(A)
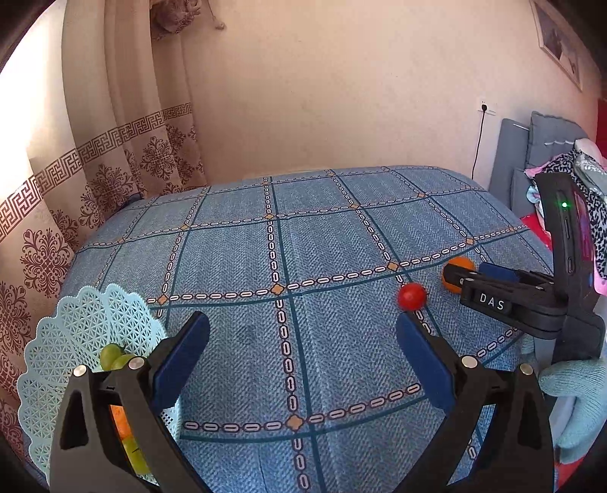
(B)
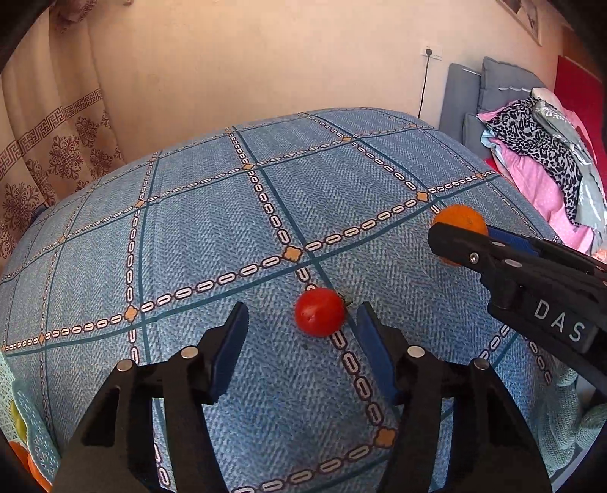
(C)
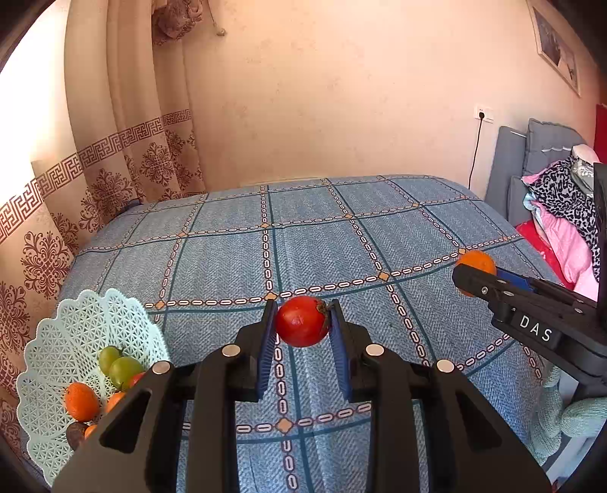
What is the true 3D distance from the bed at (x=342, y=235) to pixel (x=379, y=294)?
104 millimetres.

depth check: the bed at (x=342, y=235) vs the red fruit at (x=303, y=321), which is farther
The bed.

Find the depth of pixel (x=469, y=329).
180 millimetres.

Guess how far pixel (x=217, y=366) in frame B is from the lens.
70 millimetres.

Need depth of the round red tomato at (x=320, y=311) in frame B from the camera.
112 millimetres.

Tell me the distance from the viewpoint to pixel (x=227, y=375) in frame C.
67 millimetres.

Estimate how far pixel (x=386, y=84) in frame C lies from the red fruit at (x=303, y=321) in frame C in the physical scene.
1122 millimetres.

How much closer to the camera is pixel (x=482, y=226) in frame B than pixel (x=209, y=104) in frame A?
698 millimetres.

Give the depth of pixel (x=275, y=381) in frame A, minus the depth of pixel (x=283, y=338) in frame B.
35 millimetres.

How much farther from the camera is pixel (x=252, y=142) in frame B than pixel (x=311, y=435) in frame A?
154 millimetres.

